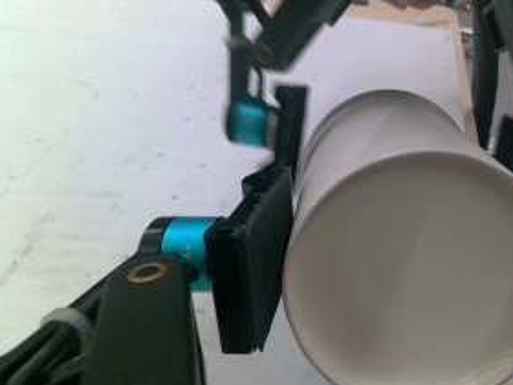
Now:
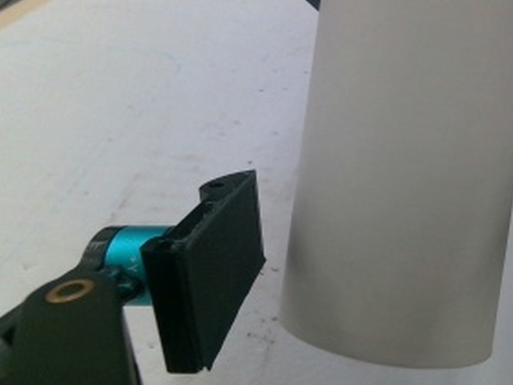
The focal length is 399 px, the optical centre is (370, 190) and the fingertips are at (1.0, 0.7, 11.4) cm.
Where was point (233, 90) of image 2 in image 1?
[156, 120]
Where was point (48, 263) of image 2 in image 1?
out of view
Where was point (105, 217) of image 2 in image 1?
[5, 265]
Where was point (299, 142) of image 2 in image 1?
[227, 173]
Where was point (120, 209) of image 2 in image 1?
[23, 256]
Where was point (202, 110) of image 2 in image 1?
[122, 143]
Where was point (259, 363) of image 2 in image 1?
out of view
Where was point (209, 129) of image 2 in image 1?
[130, 162]
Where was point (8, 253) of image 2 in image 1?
out of view
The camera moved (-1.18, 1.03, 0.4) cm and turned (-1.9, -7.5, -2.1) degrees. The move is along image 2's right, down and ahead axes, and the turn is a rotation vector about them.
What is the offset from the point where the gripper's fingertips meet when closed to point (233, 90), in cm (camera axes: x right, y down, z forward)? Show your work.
Match in image 1: (156, 120)
Lens distortion: small
With the camera's turn undone = (156, 120) rotated by (1.9, 7.5, 2.1) degrees = (221, 104)
Shift in y = 104 − 90 = 14 px
Pixels from centre = 104 − 190 = -86 px
Depth = (focal length × move down − pixels from centre × move ahead) ÷ shift = (399 × 1.03 − (-86) × 0.4) ÷ 14 = (410.97 − (-34.4)) ÷ 14 = 445.37 ÷ 14 = 31.8 cm
Right of the camera = (x − centre x) × depth ÷ focal length = (233 − 370) × 31.8 ÷ 399 = -10.9 cm
Down from the camera = (y − centre y) × depth ÷ focal length = (90 − 190) × 31.8 ÷ 399 = -8.0 cm
From the fingertips = (right, down, depth) − fingertips = (-10.9, -8.0, 31.8) − (1.0, 0.7, 11.4) = (-11.9, -8.7, 20.4) cm
Would closing now pinch that exact spot? no
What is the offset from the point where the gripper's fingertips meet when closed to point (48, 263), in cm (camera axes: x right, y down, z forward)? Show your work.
Match in image 1: out of view, so can't triangulate
Estimated depth ≈ 21.6 cm
Right of the camera ≈ -17.6 cm
Down from the camera ≈ 4.0 cm
From the fingertips = (right, down, depth) − fingertips = (-17.6, 4.0, 21.6) − (1.0, 0.7, 11.4) = (-18.6, 3.3, 10.2) cm
Would closing now pinch that exact spot? no
